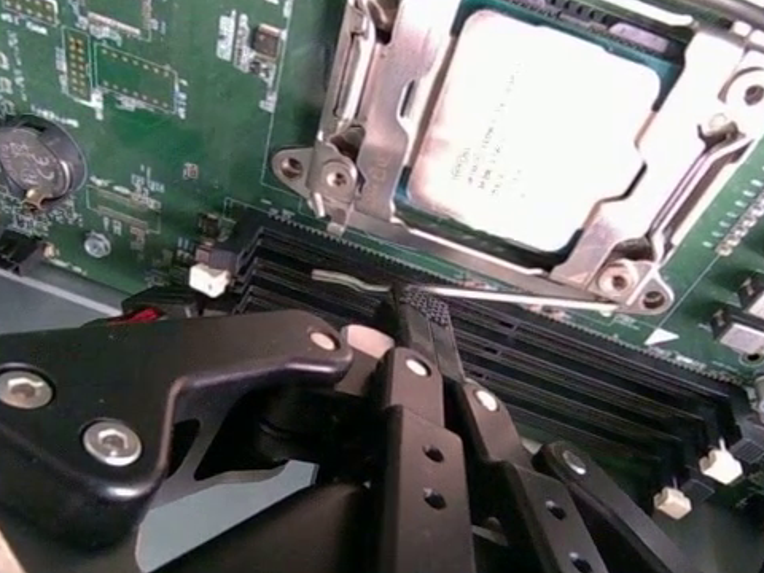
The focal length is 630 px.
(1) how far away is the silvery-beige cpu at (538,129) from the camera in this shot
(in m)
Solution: I'd say 0.13 m.
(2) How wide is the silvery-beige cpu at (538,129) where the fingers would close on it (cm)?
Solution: That'd be about 4 cm.
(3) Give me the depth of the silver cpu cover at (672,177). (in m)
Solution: Maybe 0.13 m.
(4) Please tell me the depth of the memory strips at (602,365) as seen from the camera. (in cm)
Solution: Depth: 17 cm.
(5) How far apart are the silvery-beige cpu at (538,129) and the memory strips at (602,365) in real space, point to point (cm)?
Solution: Straight line: 7 cm.
